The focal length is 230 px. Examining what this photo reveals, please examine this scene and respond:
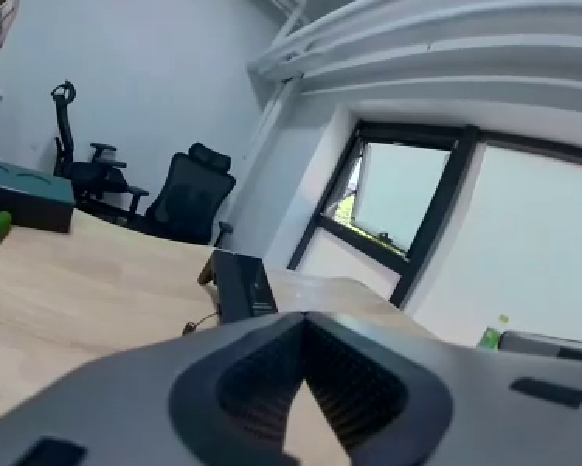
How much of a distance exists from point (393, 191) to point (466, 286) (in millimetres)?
825

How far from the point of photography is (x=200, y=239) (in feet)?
5.138

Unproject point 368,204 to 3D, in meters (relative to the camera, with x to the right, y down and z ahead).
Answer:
(0.605, -0.217, 1.755)

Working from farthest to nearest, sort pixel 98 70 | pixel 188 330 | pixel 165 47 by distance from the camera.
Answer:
pixel 165 47
pixel 98 70
pixel 188 330

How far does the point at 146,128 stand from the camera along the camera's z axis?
1.779 metres

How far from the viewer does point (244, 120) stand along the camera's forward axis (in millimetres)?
2204

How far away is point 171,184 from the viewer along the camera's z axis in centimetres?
149.6

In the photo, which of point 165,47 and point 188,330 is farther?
point 165,47

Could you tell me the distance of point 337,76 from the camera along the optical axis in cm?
156.8

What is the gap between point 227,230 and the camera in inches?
52.13

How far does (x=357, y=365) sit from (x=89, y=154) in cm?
244.8

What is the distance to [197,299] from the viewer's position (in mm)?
429

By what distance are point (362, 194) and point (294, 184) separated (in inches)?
22.37

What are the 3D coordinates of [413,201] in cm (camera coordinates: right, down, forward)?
(81.8, -19.8, 143.7)

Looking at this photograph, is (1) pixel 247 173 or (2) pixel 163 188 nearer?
(2) pixel 163 188

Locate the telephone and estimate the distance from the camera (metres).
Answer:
(242,283), 0.432 metres

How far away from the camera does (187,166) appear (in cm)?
157.3

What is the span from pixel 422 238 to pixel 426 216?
0.120 meters
